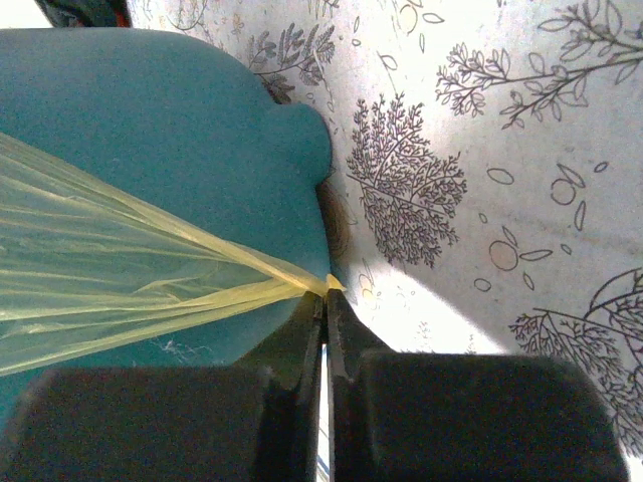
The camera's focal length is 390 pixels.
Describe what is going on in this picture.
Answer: A black gripper is pinching a gathered piece of thin yellow material, which fans out to the left. Behind it is a large, smooth teal object with rounded edges. Underneath is a pale surface printed with a plant design, partly in shadow and partly brightly lit.
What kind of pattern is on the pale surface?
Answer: Leafy sprigs and small ovals
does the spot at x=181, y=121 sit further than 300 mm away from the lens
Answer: no
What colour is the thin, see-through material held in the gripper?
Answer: It is pale yellow.
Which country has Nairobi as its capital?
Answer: Nairobi is the capital of Kenya.
